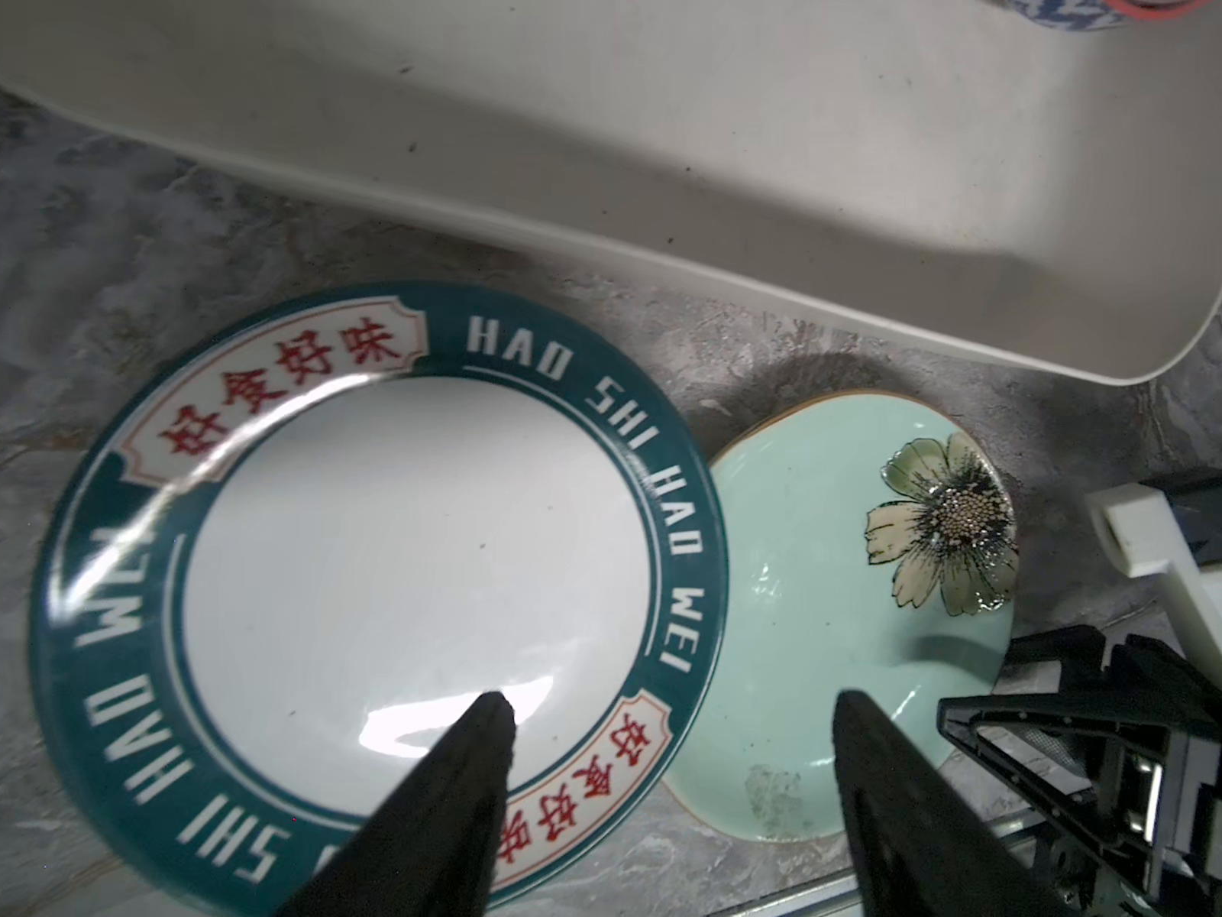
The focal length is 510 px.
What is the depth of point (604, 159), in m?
0.187
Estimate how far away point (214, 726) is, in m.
0.143
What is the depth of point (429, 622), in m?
0.163
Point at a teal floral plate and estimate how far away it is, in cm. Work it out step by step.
Location: (868, 513)
Edges: (817, 836), (885, 392)
Apparent span = sqrt((885 - 817)**2 + (836 - 392)**2) = 449 px
Real span ~ 21.6 cm
Distance from the camera = focal length * real span / apparent span = 510 * 21.6 / 449 = 24.5 cm
